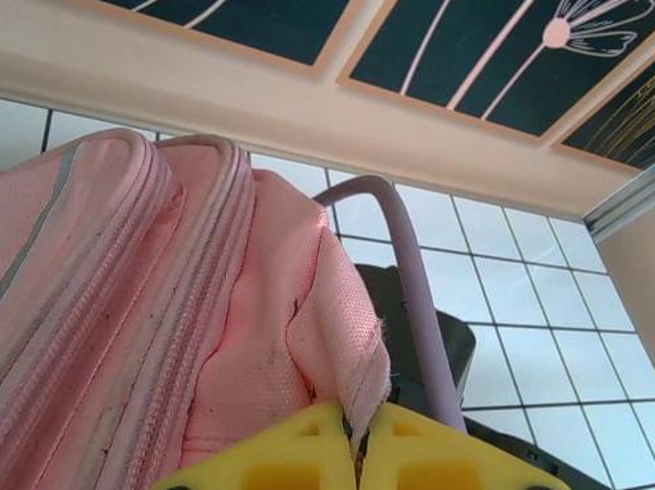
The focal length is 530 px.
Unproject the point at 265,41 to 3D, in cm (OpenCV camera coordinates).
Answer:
(-6.1, -20.0, 51.7)

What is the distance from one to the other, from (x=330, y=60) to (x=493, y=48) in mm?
183

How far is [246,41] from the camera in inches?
20.22

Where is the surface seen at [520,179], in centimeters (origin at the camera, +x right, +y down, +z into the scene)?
(29.5, -10.0, 79.2)

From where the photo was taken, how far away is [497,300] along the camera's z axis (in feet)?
2.175

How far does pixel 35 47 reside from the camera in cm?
48.1

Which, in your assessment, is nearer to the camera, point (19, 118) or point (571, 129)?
point (19, 118)

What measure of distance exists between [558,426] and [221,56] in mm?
547

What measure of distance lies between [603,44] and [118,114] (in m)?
0.544

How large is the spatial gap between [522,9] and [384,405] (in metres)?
0.553

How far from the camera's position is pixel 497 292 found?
2.202 feet

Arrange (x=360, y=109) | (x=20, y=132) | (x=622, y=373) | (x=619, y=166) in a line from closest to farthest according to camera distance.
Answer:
(x=20, y=132)
(x=360, y=109)
(x=622, y=373)
(x=619, y=166)

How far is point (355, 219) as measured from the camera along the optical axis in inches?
24.53

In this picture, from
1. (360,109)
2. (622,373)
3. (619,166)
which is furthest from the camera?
(619,166)

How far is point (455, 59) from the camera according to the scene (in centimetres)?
57.2

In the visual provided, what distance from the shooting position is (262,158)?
1.992 ft

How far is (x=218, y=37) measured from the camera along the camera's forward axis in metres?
0.505

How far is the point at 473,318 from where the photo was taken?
0.627 meters

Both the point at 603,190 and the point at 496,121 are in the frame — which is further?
the point at 603,190

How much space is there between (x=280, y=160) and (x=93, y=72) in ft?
0.702

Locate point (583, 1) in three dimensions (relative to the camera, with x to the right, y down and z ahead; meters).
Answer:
(0.268, -0.254, 0.533)

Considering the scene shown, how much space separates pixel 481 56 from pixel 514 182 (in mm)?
270

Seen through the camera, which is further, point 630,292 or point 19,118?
point 630,292
